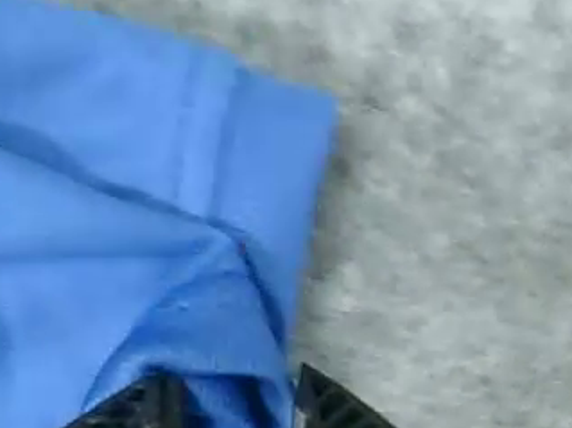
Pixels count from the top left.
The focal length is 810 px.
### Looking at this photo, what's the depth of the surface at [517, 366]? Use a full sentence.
The camera sees the surface at [517, 366] at a depth of 15.7 centimeters.

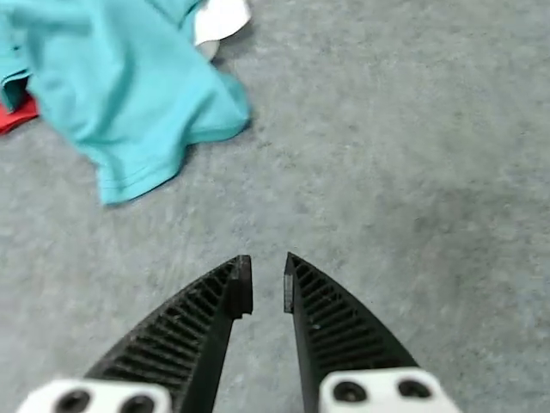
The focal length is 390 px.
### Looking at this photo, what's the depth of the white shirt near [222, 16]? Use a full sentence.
The camera sees the white shirt near [222, 16] at a depth of 32.8 centimeters.

